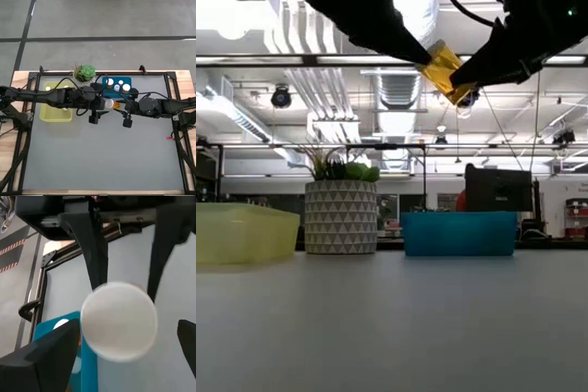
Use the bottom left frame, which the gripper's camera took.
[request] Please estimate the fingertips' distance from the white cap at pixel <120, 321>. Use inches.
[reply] 0.6 in
